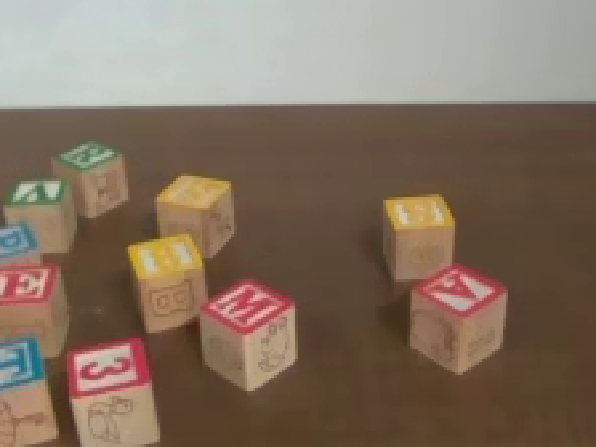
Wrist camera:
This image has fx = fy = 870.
If the yellow block at (x=166, y=259) started tipping sideways toward the pale block at (x=456, y=299), which side of the yellow block at (x=166, y=259), right or left as the camera sees it, would need a brace?

Right

From the camera's view, which side of the pale block at (x=456, y=299) should you push, left or right, to slide it toward the yellow block at (x=166, y=259)?

Right

